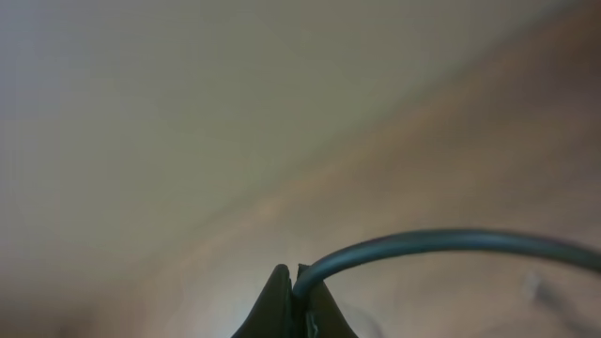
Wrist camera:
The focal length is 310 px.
camera-to-pixel (244, 108) distance ... 47.1cm
depth at pixel (289, 118) ... 50.5cm
pixel (249, 80) depth estimate ... 44.1cm
farthest of pixel (313, 50) and pixel (84, 197) ... Pixel (84, 197)
pixel (313, 50) ↔ pixel (249, 80) distance ... 10.1cm
